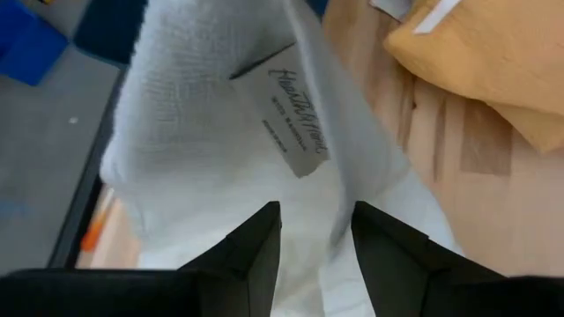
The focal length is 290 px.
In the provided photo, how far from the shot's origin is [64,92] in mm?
1817

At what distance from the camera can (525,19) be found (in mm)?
256

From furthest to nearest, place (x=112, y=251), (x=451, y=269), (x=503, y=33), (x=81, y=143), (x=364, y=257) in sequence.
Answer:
(x=81, y=143), (x=112, y=251), (x=503, y=33), (x=364, y=257), (x=451, y=269)

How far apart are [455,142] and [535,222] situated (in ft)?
0.330

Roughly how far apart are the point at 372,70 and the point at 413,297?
0.339 meters

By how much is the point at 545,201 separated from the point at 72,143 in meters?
2.034

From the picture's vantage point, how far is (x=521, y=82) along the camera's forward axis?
0.251m

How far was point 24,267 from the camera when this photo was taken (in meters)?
1.502

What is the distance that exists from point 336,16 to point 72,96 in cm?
198.1

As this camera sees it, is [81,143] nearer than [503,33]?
No

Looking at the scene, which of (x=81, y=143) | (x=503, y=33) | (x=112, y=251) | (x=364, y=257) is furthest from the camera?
(x=81, y=143)

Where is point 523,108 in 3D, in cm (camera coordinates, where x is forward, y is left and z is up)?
(25.1, -21.3, 4.7)

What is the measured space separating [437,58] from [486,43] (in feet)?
0.135

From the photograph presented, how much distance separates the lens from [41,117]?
182.8cm

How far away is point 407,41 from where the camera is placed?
296 millimetres

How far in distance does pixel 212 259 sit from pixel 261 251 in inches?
0.44

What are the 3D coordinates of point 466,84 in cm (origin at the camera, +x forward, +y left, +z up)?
(27.3, -17.6, 7.4)

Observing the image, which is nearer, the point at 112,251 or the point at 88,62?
the point at 112,251

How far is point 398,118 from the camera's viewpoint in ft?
1.082

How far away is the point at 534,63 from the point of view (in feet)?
0.820

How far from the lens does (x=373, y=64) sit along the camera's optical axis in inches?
14.14

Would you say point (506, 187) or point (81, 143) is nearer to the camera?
point (506, 187)

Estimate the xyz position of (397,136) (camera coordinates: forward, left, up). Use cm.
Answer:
(32.5, -12.8, 2.9)
